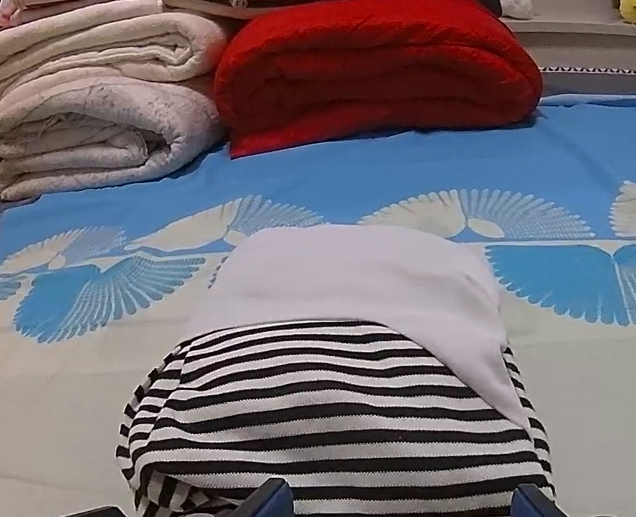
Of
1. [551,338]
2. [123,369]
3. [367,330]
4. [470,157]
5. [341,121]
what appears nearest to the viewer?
[367,330]

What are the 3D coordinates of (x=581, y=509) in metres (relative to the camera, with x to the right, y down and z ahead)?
(0.149, 0.141, 0.275)

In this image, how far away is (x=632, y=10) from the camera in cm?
123.3

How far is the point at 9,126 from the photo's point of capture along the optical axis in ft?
3.510

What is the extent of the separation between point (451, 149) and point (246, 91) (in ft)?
1.223

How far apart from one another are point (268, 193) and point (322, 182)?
0.080 metres

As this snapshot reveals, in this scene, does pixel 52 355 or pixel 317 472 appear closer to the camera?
pixel 317 472

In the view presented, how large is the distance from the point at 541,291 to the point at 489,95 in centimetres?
54.6

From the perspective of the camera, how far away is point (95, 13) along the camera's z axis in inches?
39.09

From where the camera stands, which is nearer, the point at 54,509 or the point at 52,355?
the point at 54,509

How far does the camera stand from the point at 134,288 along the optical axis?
642 millimetres

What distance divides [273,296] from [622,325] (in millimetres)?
287

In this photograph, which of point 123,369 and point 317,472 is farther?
point 123,369

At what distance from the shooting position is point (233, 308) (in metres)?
0.407

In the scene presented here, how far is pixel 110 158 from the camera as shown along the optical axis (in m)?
1.053

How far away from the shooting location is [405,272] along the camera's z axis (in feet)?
1.318

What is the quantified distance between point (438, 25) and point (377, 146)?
0.762 ft

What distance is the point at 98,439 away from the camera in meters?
0.422

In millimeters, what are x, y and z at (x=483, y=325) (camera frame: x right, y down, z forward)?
(106, 42, 351)

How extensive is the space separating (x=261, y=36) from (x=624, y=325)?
30.30 inches

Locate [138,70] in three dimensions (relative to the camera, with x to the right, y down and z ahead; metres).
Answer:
(-0.352, -0.370, 1.021)

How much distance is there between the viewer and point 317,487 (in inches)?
11.18

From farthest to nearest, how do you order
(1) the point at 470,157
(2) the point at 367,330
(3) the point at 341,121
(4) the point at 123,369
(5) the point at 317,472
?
(3) the point at 341,121, (1) the point at 470,157, (4) the point at 123,369, (2) the point at 367,330, (5) the point at 317,472
